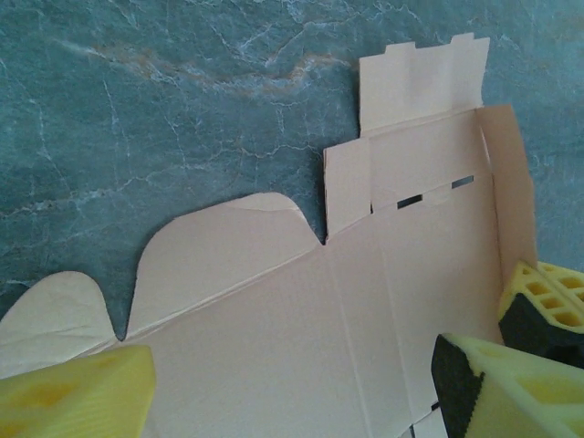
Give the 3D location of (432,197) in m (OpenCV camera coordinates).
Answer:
(0.095, -0.015, 0.235)

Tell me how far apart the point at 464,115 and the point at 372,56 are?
0.087 metres

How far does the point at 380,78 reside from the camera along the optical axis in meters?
0.204

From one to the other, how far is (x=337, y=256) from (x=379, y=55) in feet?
0.386

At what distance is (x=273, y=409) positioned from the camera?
173mm

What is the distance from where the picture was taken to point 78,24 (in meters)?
0.119

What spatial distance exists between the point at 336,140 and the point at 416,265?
102 mm

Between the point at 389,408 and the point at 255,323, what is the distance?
12.1 centimetres

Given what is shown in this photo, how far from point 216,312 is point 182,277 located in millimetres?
22

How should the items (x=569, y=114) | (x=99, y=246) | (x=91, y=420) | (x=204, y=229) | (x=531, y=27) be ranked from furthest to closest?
(x=569, y=114)
(x=531, y=27)
(x=204, y=229)
(x=99, y=246)
(x=91, y=420)

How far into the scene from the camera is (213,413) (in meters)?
0.154

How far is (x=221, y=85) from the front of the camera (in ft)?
0.492

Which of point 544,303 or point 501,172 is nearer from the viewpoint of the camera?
point 544,303

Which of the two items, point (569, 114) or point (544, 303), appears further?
point (569, 114)

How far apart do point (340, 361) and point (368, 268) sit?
54 mm

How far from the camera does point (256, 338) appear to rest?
0.166 meters

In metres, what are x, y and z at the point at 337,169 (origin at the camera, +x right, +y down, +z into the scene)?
(0.026, -0.027, 0.189)

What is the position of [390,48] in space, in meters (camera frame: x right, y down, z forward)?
(0.060, -0.100, 0.208)

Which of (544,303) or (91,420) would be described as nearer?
(91,420)

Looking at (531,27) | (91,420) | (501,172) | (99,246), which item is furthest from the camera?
(531,27)

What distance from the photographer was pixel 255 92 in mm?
160

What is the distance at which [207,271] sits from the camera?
150 millimetres

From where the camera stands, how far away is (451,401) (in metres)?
0.082
